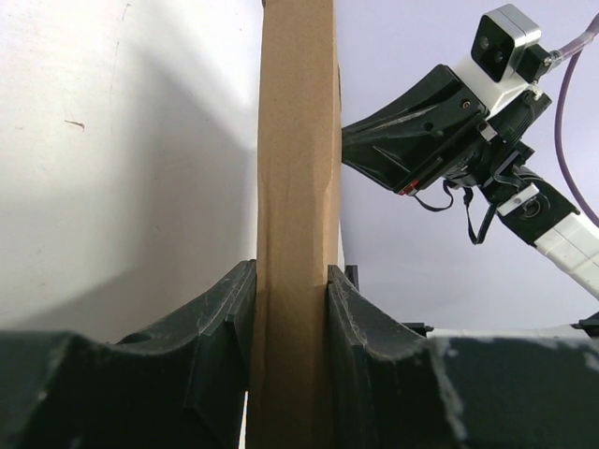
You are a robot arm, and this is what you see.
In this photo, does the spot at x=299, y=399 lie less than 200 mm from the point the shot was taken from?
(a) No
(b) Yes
b
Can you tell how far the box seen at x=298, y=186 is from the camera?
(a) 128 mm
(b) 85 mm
a
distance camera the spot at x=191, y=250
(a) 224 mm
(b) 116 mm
a
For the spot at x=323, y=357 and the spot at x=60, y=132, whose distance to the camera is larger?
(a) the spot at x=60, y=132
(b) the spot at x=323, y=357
a
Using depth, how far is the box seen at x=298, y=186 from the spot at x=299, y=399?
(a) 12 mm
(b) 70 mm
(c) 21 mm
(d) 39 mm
b
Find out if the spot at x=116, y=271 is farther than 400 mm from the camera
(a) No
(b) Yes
a
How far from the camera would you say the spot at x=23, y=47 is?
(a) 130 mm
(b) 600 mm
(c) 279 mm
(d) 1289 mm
a
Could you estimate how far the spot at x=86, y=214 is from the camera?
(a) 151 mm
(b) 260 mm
a
